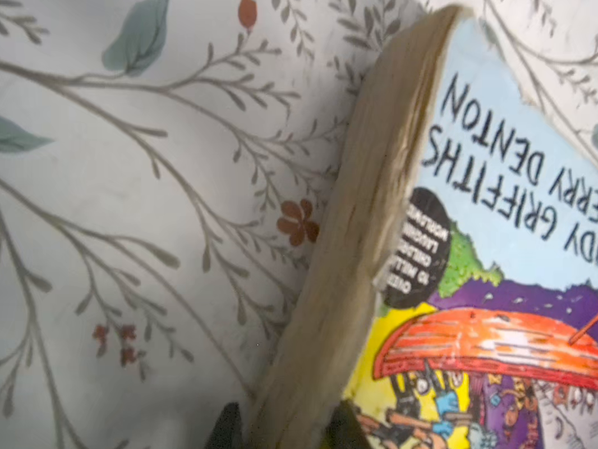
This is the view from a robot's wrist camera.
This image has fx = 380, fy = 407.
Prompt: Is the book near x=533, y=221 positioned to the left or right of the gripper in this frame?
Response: Right.

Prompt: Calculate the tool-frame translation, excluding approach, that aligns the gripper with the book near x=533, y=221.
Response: Right 8.7 centimeters, up 2.6 centimeters.

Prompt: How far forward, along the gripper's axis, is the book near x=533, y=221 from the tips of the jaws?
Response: 5.1 centimeters.

